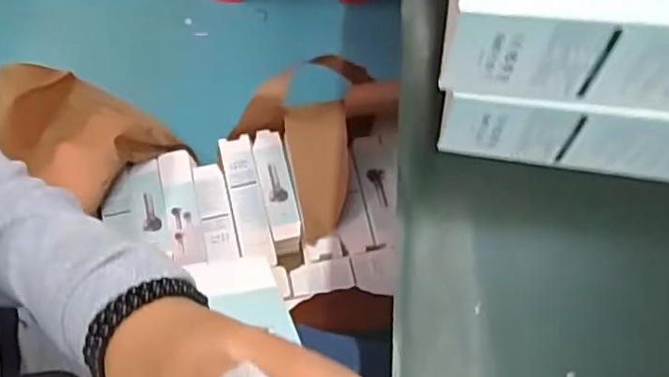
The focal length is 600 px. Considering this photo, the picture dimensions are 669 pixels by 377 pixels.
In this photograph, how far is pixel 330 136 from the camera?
111.5cm

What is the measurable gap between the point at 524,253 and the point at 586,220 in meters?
0.041

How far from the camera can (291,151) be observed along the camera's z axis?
1126 millimetres

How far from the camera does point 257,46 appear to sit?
1.998 meters

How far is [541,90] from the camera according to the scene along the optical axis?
0.321 metres

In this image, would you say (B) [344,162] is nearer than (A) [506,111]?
No

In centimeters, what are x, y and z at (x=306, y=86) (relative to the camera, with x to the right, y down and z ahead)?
(-5.7, -18.7, 117.0)

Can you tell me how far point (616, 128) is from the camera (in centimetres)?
33.9

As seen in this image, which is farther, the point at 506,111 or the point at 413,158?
the point at 413,158

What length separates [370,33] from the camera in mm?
1427

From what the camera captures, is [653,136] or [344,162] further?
[344,162]

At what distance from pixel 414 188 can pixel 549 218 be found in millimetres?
85

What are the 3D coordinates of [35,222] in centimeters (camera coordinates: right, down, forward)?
(-14.4, 1.7, 28.0)

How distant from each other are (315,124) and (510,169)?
2.483 feet

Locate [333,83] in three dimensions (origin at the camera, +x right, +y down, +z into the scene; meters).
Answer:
(-0.006, -0.191, 1.169)

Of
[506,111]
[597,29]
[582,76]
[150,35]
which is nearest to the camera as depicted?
[597,29]

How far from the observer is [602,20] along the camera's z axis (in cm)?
27.6

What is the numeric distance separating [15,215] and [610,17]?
0.283 metres

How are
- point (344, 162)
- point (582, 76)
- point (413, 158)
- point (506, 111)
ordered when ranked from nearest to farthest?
point (582, 76)
point (506, 111)
point (413, 158)
point (344, 162)

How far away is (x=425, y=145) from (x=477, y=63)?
8.7 centimetres

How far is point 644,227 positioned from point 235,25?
1.765 metres

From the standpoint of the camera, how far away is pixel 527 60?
30.4 cm

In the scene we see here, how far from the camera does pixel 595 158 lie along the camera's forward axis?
1.203 ft
